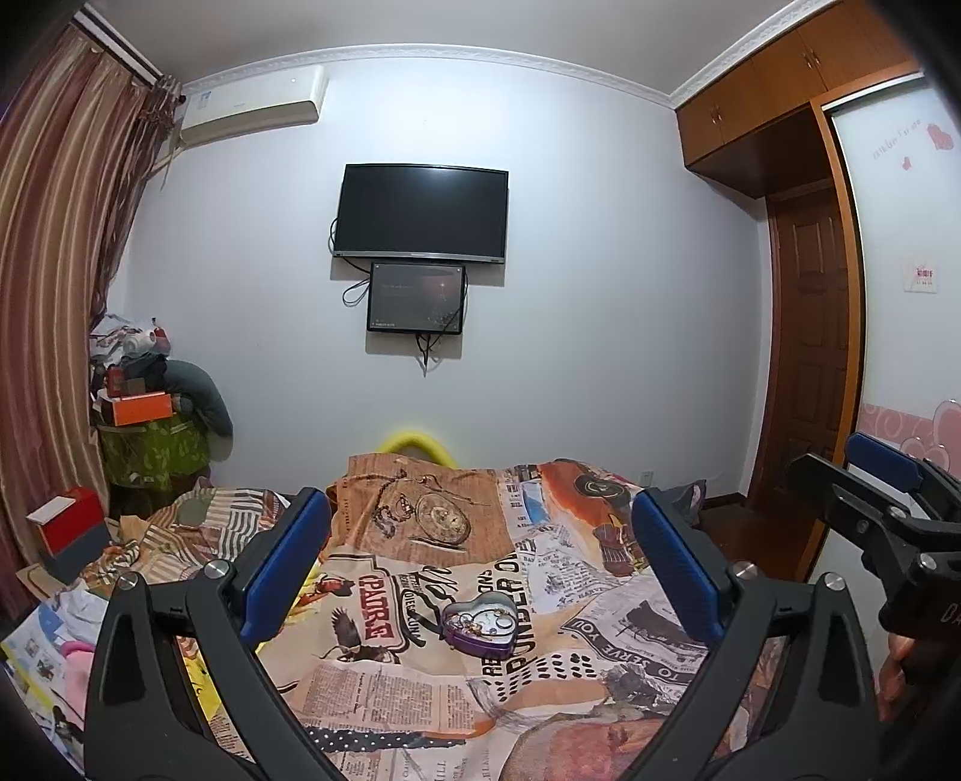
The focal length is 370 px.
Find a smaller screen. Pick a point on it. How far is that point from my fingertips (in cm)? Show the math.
Where the fingertips would meet: pixel (481, 483), depth ≈ 13.1 cm
Smaller screen: pixel (416, 298), depth ≈ 147.6 cm
Ahead = object depth - fingertip depth = 147.6 - 13.1 = 134.5 cm
Right of the fingertips ≈ -26.8 cm
Down from the fingertips ≈ -40.1 cm
Straight-line distance = sqrt(ahead^2 + right^2 + down^2) = sqrt(134.5^2 + (-26.8)^2 + (-40.1)^2) = 142.9 cm
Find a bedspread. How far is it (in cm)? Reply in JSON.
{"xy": [421, 691], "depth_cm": 29.3}
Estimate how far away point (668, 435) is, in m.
1.831
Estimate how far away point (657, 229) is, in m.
1.667
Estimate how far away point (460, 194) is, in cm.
144.5
